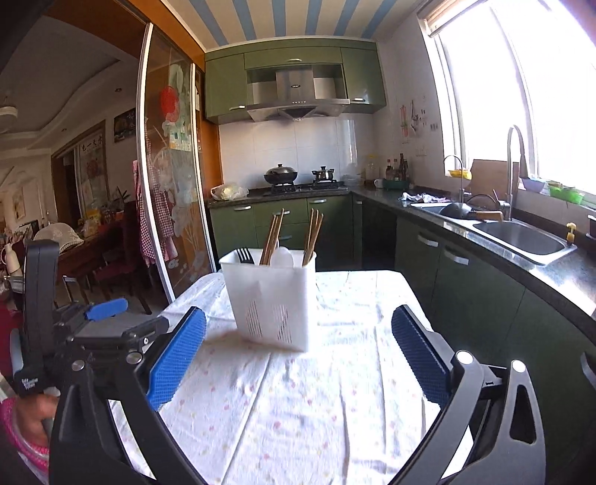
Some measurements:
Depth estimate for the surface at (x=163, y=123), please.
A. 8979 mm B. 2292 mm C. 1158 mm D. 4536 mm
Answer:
C
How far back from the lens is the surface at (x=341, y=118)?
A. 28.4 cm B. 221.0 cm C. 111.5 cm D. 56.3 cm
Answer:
B
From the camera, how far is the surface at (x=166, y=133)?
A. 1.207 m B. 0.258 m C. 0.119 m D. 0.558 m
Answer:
A
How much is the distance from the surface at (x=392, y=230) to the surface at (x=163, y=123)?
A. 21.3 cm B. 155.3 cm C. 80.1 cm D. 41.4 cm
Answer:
B
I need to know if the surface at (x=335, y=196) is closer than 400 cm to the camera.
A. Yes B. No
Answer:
A
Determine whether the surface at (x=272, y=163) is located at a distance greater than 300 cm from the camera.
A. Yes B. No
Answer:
B
